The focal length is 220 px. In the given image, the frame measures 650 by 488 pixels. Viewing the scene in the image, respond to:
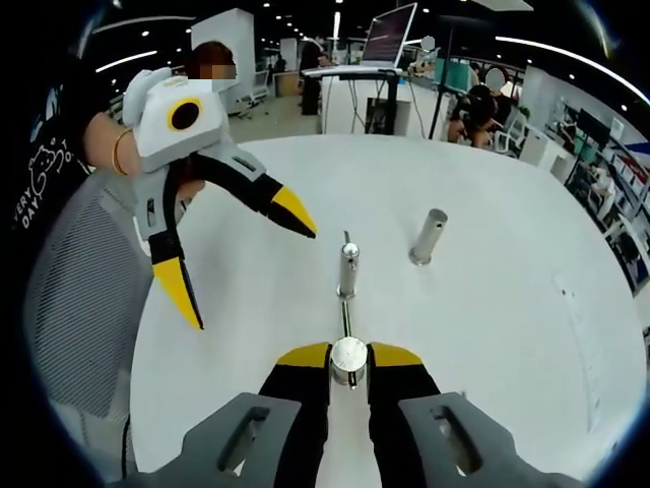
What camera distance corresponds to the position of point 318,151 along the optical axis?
40.2 centimetres

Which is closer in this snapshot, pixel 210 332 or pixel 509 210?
pixel 210 332

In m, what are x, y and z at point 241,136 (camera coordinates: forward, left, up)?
(2.483, 1.349, 1.542)

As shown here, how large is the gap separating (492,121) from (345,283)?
2.248m

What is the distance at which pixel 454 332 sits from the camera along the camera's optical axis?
17.3 cm

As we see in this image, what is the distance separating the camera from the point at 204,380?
0.137m

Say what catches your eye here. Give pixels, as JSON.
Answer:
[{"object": "cotter pin", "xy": [345, 317]}]

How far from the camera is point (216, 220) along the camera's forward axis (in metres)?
0.269

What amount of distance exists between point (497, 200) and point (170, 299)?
0.535m

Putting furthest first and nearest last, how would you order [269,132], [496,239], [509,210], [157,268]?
[269,132] → [509,210] → [496,239] → [157,268]

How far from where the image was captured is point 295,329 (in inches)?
6.98

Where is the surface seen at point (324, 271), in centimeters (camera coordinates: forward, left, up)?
(21.8, 1.4, -2.4)

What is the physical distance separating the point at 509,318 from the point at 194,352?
0.330 m

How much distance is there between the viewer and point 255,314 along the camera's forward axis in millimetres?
185

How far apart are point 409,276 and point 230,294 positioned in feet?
0.614

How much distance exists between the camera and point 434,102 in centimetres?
146.0

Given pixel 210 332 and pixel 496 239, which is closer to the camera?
pixel 210 332

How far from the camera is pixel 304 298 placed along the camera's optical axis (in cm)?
19.8
